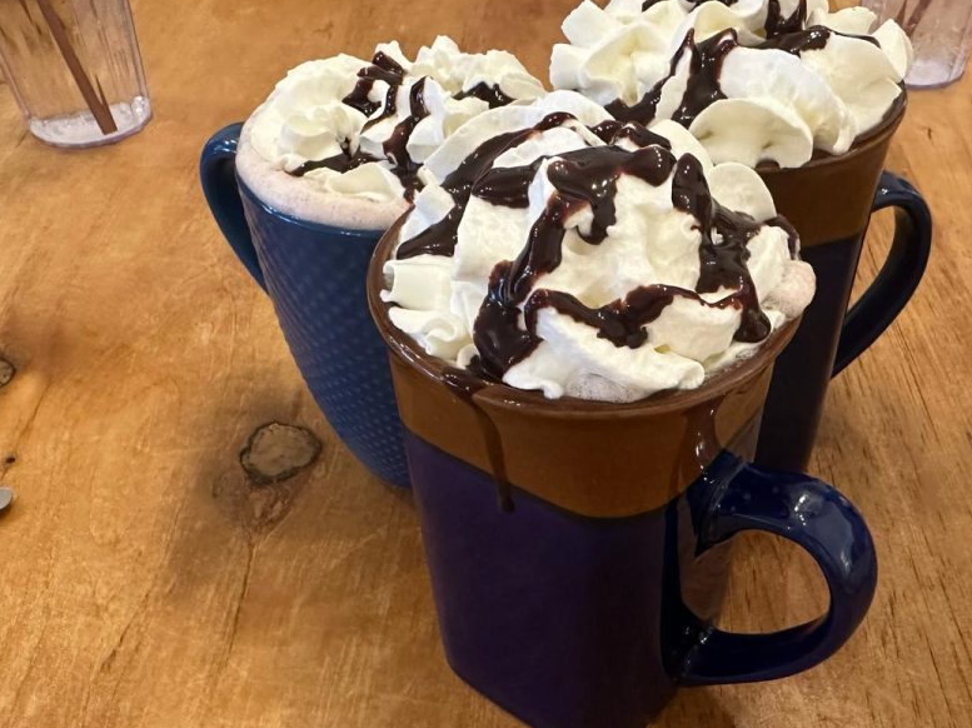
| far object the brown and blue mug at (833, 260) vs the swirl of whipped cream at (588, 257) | The brown and blue mug |
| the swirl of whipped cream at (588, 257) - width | 7.4 cm |
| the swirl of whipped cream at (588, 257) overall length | 10.6 cm |
